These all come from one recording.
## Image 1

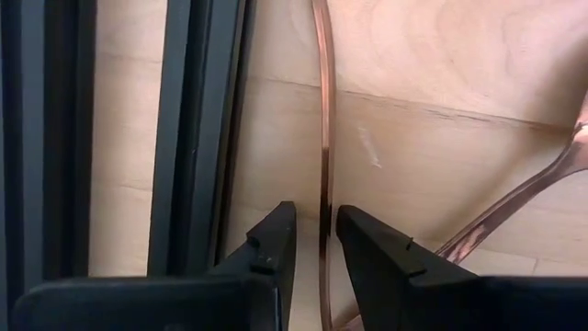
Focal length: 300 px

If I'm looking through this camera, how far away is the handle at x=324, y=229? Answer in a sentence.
The z-distance from the camera to the handle at x=324, y=229 is 10.2 cm.
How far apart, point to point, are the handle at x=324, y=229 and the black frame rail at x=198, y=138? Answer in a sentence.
As the crow flies, the handle at x=324, y=229 to the black frame rail at x=198, y=138 is 5.0 cm.
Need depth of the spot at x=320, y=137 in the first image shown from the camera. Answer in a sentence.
The spot at x=320, y=137 in the first image shown appears at a camera distance of 9.5 cm.
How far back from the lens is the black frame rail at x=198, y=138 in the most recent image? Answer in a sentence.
From the lens, the black frame rail at x=198, y=138 in the most recent image is about 8.5 cm away.
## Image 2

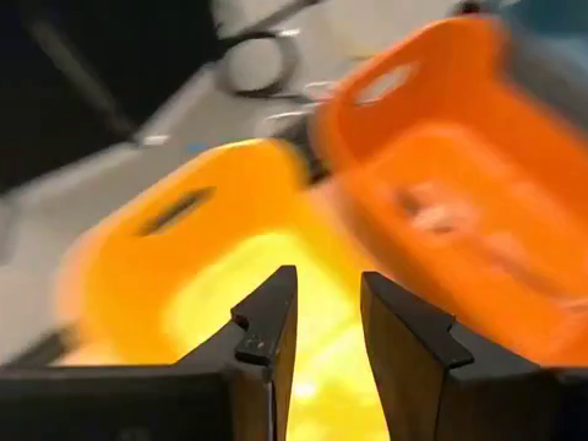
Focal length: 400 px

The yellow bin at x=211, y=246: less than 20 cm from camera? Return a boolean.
False
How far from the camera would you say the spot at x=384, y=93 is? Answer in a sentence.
The range from the camera to the spot at x=384, y=93 is 35.1 cm.
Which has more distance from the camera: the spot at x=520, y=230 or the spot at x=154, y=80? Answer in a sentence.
Of the spot at x=154, y=80 and the spot at x=520, y=230, the one with the larger depth is the spot at x=154, y=80.
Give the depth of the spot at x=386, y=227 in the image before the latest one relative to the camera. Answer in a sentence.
The spot at x=386, y=227 in the image before the latest one appears at a camera distance of 8.4 cm.
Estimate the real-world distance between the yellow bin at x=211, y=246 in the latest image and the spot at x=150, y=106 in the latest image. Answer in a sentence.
A string stretched from the yellow bin at x=211, y=246 in the latest image to the spot at x=150, y=106 in the latest image would measure 128.7 cm.
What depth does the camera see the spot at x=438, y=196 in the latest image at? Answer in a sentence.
Measured from the camera, the spot at x=438, y=196 in the latest image is 38.7 cm away.
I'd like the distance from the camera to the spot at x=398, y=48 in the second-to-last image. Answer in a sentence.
Seen from the camera, the spot at x=398, y=48 in the second-to-last image lies at a depth of 9.2 cm.
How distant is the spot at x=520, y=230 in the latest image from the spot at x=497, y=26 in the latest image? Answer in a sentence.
The spot at x=520, y=230 in the latest image lies at a distance from the spot at x=497, y=26 in the latest image of about 18.2 cm.
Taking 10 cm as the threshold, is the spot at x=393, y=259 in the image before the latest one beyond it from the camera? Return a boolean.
False
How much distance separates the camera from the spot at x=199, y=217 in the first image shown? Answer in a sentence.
The spot at x=199, y=217 in the first image shown appears at a camera distance of 9.0 cm.
